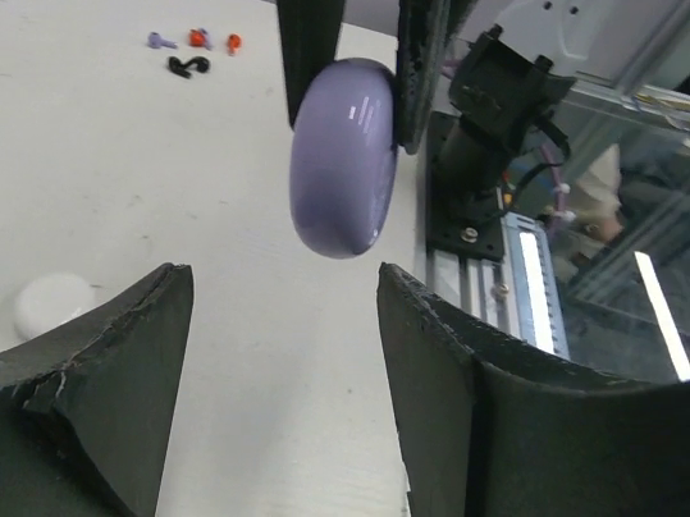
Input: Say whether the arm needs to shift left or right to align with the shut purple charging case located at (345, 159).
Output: right
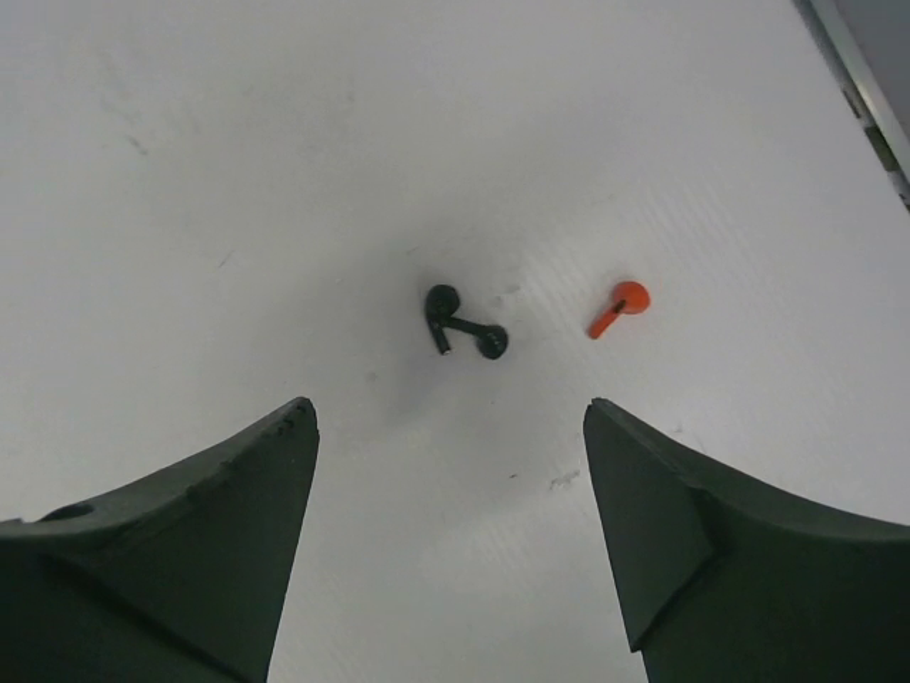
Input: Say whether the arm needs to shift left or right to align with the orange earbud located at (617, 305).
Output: right
